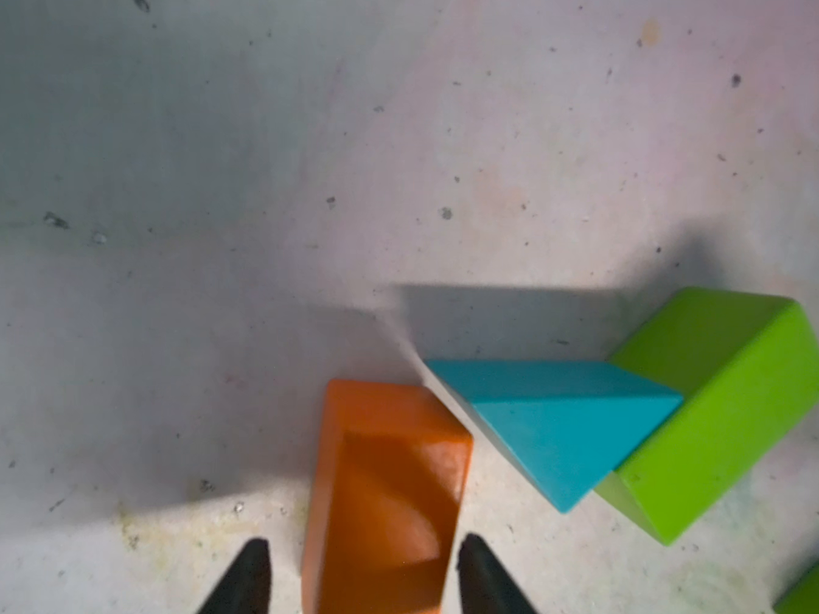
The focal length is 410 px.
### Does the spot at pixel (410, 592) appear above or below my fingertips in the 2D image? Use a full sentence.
The spot at pixel (410, 592) appears below the fingertips in the 2D image.

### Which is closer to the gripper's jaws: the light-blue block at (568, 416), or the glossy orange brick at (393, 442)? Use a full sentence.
Of the light-blue block at (568, 416) and the glossy orange brick at (393, 442), the one the claw is nearest to is the glossy orange brick.

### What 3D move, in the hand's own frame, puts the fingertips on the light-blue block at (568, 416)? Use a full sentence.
It's 4.5 cm to the right, 2.5 cm up and 0.9 cm forward.

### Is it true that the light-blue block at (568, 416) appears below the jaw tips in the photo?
No.

